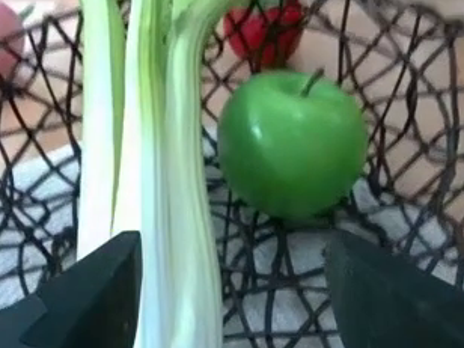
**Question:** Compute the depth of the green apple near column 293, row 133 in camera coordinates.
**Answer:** 241 millimeters

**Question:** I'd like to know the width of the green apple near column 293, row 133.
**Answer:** 76 millimeters

